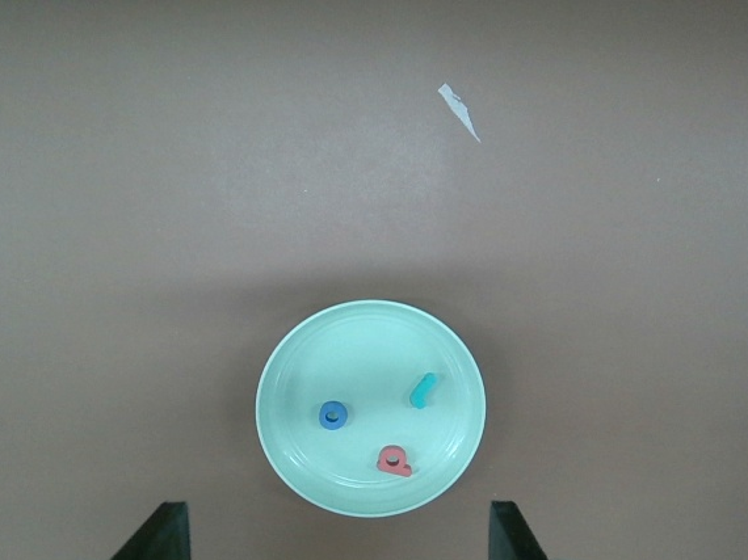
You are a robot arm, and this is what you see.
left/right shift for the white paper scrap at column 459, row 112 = right 82 millimetres
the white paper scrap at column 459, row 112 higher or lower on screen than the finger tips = higher
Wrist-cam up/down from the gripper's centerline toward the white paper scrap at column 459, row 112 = up
